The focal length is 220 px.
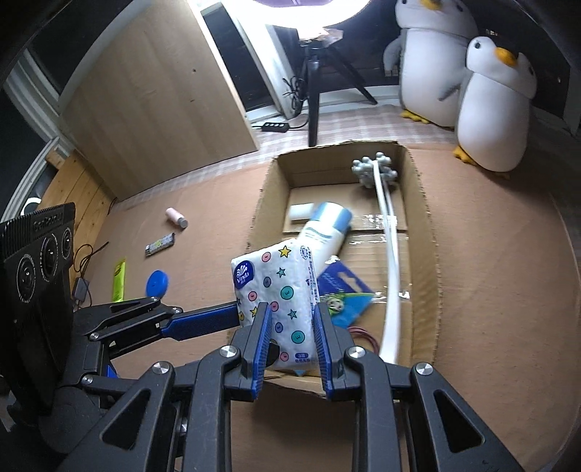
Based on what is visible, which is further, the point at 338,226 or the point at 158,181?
the point at 158,181

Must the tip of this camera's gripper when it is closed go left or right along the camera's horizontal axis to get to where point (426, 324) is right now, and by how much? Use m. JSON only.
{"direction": "right", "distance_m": 0.111}

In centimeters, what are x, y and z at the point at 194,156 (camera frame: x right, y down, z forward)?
(-21.8, -21.6, 44.2)

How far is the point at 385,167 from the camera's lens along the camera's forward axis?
0.756 ft

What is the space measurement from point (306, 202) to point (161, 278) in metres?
0.260

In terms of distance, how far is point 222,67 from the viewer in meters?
0.281

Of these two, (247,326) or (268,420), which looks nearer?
(247,326)

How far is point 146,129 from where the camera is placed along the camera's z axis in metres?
0.381

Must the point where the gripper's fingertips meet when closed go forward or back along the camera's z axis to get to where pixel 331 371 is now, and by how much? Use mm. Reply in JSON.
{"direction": "back", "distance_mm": 57}

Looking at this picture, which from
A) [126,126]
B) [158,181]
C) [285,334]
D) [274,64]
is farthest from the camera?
[158,181]

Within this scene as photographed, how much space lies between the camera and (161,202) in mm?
461

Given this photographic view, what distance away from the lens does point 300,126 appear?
1.315 ft

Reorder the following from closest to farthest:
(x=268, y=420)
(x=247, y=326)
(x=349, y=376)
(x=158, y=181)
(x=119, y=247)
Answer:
(x=349, y=376) → (x=247, y=326) → (x=268, y=420) → (x=119, y=247) → (x=158, y=181)

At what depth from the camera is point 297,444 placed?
0.171 m

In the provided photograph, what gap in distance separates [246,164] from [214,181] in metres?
0.072

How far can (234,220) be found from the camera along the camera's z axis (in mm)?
340

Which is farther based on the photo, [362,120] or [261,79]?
[261,79]

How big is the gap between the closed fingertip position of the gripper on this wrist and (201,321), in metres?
0.062

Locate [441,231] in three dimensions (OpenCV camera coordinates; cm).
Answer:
(17.9, -2.4, 22.4)

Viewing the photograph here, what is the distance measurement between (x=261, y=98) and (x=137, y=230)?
44.6cm

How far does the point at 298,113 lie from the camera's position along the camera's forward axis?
0.422m

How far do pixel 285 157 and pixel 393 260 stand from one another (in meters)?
0.187

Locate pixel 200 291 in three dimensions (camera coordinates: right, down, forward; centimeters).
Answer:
(-13.1, 5.7, 30.1)

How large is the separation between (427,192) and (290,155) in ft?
0.622

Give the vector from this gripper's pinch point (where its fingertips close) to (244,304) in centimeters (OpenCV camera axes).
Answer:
(-3.0, -0.4, 0.7)

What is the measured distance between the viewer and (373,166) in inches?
9.18
